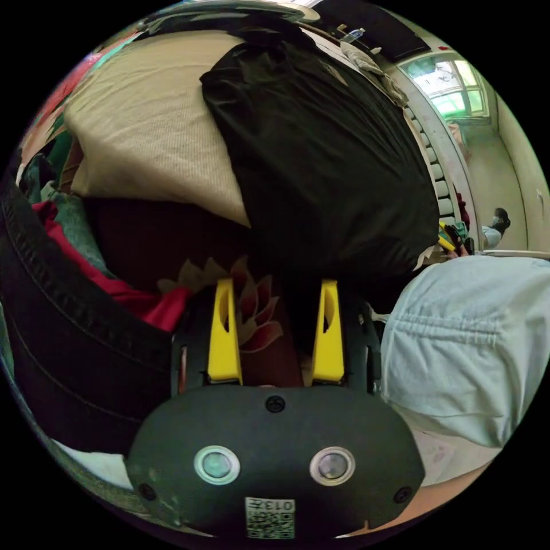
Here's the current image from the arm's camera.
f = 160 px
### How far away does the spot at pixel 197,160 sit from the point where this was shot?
Around 3.1 in.

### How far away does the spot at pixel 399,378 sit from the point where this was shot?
Around 5.8 in.

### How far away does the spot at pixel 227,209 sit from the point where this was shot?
Around 3.8 in.

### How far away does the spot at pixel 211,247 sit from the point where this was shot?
Around 5.7 in.

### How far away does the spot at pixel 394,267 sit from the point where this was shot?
Around 6.7 in.

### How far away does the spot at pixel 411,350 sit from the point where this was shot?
Around 5.9 in.

